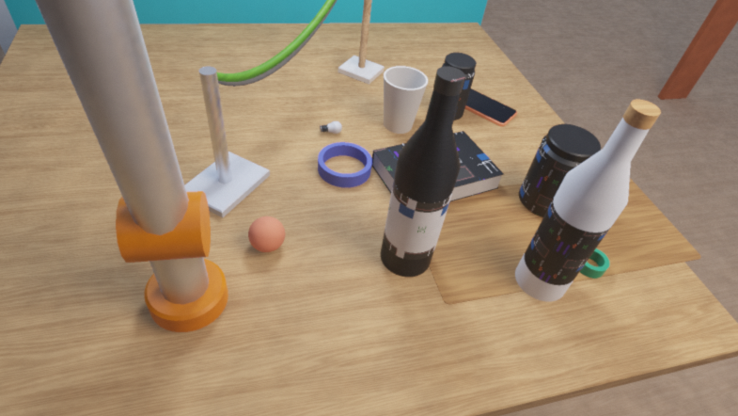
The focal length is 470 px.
From where this photo was taken, how far away is the jar located at (x=555, y=165)?
Answer: That's 712 mm.
From where this photo was taken, how far away is the bottle located at (x=584, y=209)?
Answer: That's 542 mm.
From where this photo was taken, how far away is the surface at (x=540, y=136)?
Answer: That's 958 mm.
From where this photo was taken, how far away is the phone located at (x=490, y=108)?
Answer: That's 996 mm.
From where this photo was taken, how far away is the surface at (x=450, y=216)?
Answer: That's 767 mm.
From where this photo was taken, how far away is the surface at (x=196, y=18)?
Answer: That's 1130 mm.
please estimate depth for the surface at (x=376, y=219)
Answer: The depth is 747 mm.
Determine the distance from the bottle located at (x=584, y=209) to the phone located at (x=490, y=108).
Answer: 501 mm or so.
